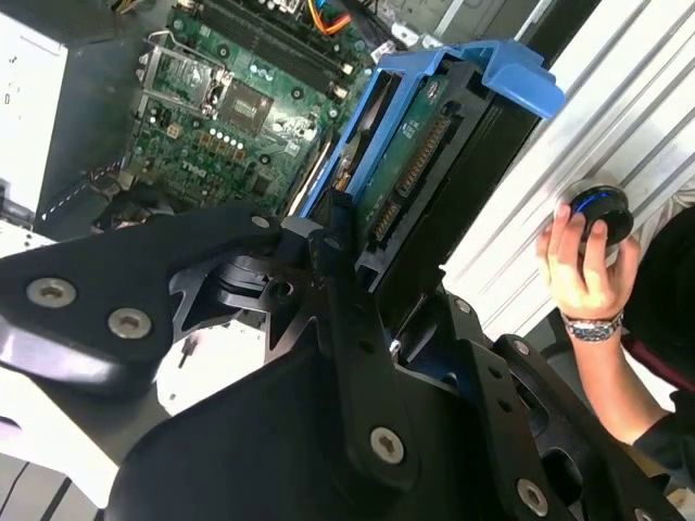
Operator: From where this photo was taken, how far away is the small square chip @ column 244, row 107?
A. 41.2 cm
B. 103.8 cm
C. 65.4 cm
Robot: A
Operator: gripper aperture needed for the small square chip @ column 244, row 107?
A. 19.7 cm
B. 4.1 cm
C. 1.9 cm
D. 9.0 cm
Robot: B
